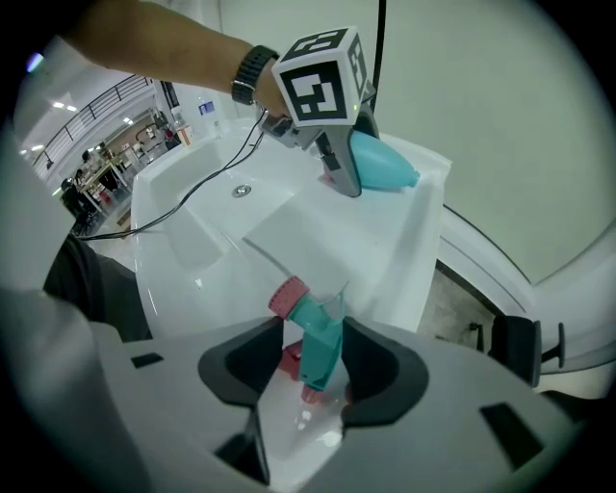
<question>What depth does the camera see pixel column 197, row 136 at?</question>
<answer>0.461 meters</answer>
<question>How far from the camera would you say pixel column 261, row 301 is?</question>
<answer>0.138 meters</answer>
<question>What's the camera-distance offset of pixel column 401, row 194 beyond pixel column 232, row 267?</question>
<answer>0.055 meters</answer>
